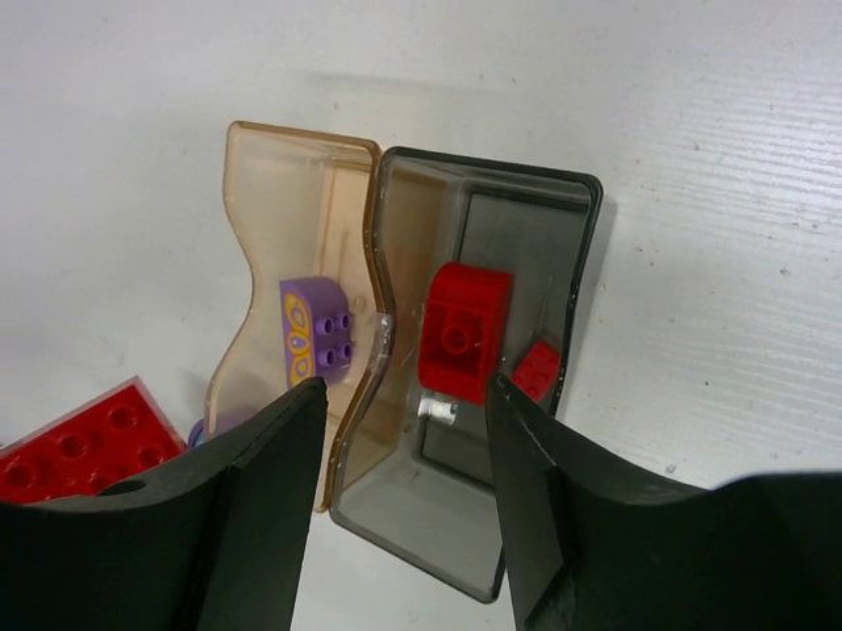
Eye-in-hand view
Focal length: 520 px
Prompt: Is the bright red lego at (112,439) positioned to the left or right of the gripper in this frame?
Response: From what I can see, left.

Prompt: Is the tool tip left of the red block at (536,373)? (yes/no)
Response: Yes.

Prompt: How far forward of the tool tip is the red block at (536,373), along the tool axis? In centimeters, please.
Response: 4.6 cm or so.

